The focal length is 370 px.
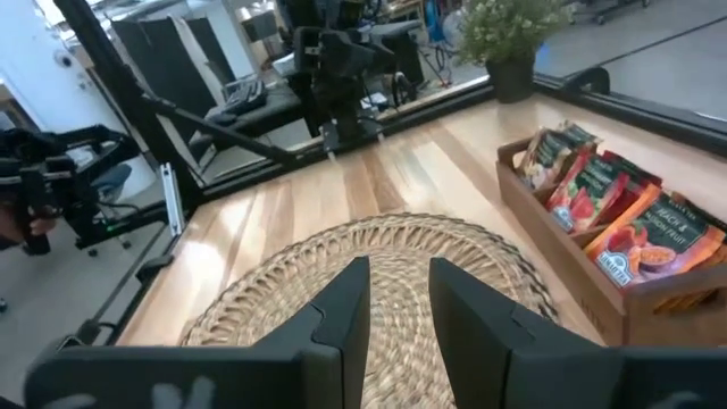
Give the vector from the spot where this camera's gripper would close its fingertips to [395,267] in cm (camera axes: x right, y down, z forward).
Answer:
(2.2, 4.6, 28.5)

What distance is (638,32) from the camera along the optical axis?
10.914 feet

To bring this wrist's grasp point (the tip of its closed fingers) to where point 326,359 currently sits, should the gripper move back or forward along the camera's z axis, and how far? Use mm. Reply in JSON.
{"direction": "back", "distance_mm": 60}

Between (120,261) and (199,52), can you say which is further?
(199,52)

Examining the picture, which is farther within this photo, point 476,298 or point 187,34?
point 187,34

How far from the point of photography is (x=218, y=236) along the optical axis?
24.27 inches

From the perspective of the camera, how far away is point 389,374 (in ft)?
0.94

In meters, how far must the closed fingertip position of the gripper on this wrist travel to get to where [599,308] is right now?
0.22

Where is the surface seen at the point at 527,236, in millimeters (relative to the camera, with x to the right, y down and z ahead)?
(164, 31, 373)

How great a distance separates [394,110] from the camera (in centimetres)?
83.8

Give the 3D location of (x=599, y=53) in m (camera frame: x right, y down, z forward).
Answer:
(2.027, -1.318, 3.171)

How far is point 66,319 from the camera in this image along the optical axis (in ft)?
7.39

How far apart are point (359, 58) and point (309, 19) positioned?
0.13m

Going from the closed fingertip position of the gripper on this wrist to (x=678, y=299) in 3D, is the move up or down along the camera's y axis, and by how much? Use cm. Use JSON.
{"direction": "down", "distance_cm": 3.6}

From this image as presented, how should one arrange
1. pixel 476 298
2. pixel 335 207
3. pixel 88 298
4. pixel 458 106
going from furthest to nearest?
1. pixel 88 298
2. pixel 458 106
3. pixel 335 207
4. pixel 476 298

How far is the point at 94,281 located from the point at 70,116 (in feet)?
5.36

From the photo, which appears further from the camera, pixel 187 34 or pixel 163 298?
pixel 187 34

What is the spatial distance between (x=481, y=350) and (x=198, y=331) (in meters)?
0.41

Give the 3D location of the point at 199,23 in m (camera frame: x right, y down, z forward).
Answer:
(-1.792, -1.982, 3.977)

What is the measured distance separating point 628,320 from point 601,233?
0.08m

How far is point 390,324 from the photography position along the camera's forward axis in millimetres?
328

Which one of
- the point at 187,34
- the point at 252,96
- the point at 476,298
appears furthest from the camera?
the point at 187,34

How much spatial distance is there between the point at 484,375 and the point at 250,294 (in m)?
0.41

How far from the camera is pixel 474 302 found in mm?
76

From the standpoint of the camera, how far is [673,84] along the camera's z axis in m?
2.34

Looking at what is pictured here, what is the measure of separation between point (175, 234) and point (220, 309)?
318 millimetres

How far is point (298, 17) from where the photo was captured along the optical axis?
1.924 feet
